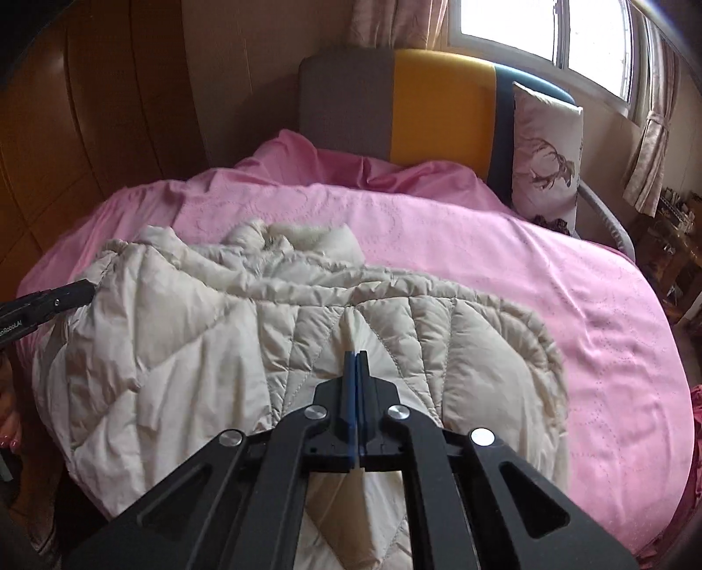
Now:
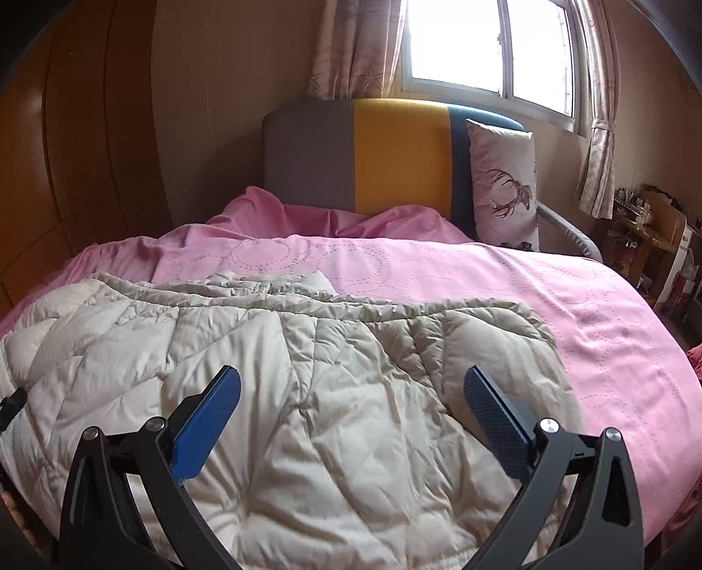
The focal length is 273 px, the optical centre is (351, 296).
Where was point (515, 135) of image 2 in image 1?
[564, 107]
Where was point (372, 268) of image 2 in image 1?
[384, 227]
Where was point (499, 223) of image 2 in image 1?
[536, 195]
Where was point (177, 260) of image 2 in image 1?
[199, 205]
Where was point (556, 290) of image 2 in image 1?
[574, 282]
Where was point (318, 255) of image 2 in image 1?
[333, 208]
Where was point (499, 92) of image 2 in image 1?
[552, 61]
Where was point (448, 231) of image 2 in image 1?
[482, 193]
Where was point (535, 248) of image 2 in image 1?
[571, 227]
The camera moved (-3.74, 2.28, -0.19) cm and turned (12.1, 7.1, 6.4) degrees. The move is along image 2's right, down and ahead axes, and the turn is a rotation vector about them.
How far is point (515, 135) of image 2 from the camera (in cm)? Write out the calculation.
Match in image 1: (564, 107)
Lens distortion: too large to triangulate
Estimated depth ≈ 77.9 cm
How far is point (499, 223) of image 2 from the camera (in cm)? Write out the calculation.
Match in image 1: (536, 195)
Lens distortion: too large to triangulate
Estimated depth ≈ 87.3 cm
